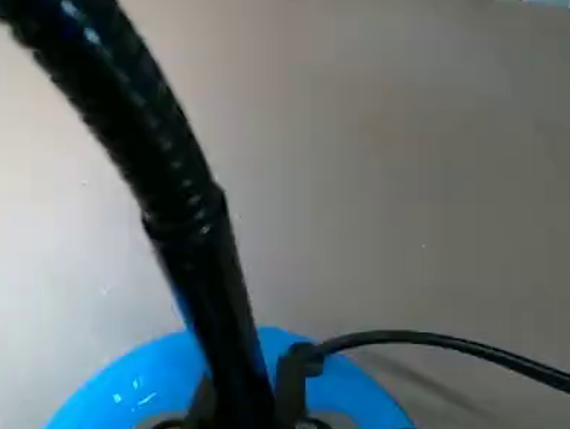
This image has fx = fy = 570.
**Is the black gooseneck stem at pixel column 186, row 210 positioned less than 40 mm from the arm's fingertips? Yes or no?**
no

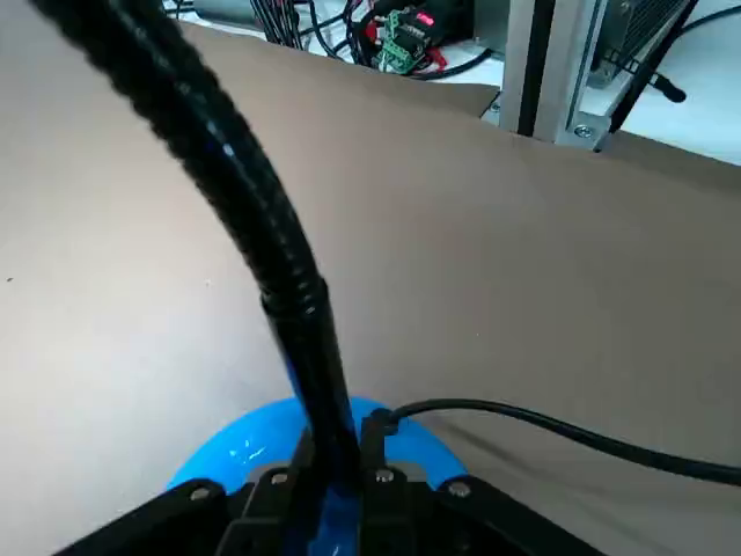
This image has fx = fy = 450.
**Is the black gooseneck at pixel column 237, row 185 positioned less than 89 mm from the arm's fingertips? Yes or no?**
no

